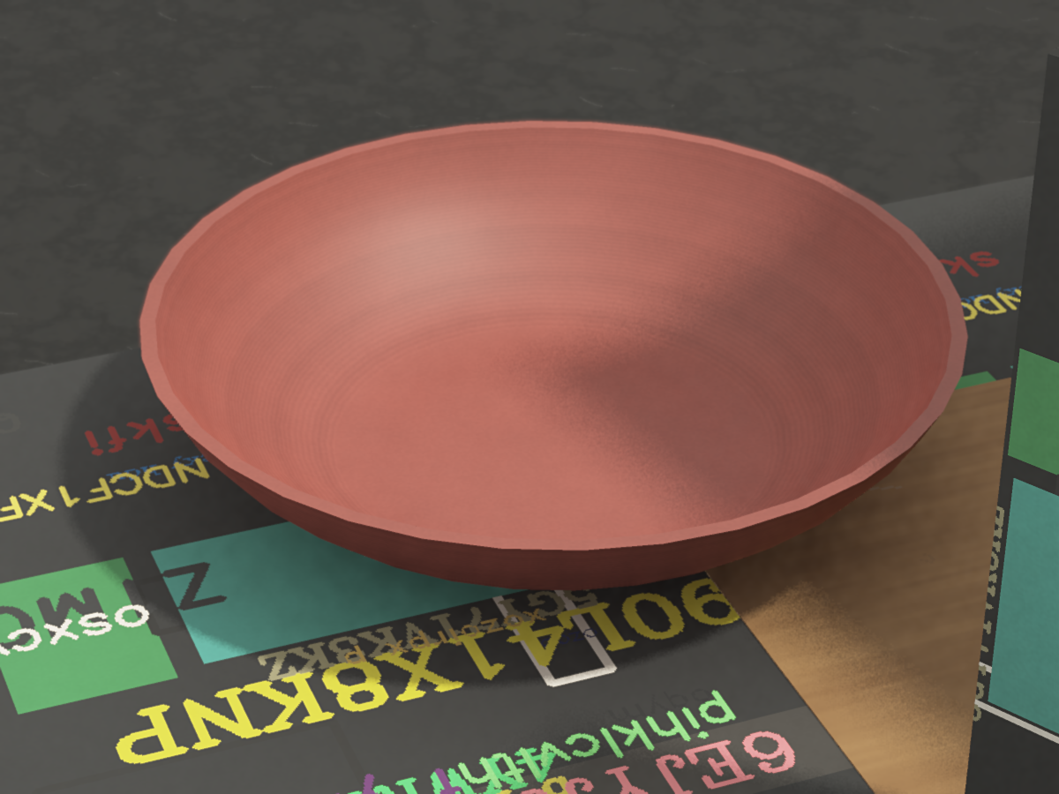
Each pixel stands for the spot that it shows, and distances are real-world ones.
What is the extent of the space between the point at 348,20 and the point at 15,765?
89.92 inches

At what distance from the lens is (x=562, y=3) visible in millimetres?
2773

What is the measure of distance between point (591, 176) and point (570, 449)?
0.077 m

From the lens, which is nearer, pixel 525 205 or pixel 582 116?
pixel 525 205

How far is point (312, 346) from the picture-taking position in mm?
590

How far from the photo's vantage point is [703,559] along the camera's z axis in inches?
19.78

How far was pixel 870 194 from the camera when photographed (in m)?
2.453

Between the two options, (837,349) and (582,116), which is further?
(582,116)

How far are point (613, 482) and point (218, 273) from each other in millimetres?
92

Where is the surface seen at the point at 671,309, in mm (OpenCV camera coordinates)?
(30, -19, 607)

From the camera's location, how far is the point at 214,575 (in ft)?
1.775

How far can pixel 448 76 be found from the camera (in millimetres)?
2639

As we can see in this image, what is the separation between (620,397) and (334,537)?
0.097 metres

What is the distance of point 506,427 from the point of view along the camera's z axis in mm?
576

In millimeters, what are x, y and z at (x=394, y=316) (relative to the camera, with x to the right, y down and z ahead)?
(-28, -17, 603)

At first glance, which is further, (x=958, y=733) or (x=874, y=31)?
(x=874, y=31)

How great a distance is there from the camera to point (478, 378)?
0.591 m
